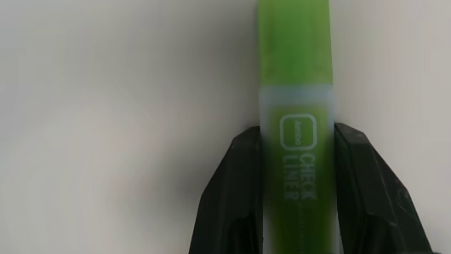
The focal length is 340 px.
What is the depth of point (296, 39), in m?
0.11
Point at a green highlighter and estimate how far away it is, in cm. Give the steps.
Location: (295, 70)
Edges: (262, 131), (333, 128)
Size in the image = sqrt((333 - 262)^2 + (131 - 128)^2) = 71 px
True size ≈ 2.3 cm
Distance from the camera = focal length * true size / size in the image = 340 * 2.3 / 71 = 11.0 cm
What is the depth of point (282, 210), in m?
0.11
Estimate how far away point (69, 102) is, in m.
0.13
